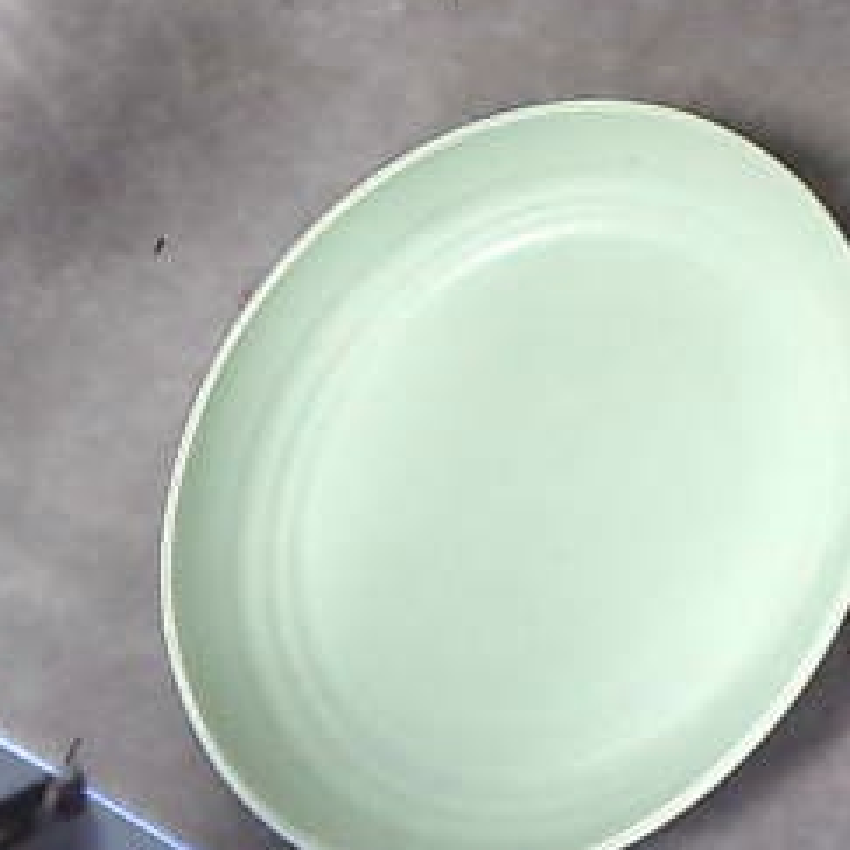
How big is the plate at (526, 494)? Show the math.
Real size ≈ 19.8 cm
Edges: (292, 846), (758, 147)
Apparent size = sqrt((758 - 292)^2 + (846 - 147)^2) = 840 px
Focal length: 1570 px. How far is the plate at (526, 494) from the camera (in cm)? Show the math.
Distance from the camera = focal length * real size / apparent size = 1570 * 19.8 / 840 = 37.0 cm
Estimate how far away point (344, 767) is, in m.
0.383
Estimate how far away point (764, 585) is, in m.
0.360
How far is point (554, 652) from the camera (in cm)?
37.9
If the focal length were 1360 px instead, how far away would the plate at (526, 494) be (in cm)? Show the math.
Distance from the camera = focal length * real size / apparent size = 1360 * 19.8 / 840 = 32.1 cm
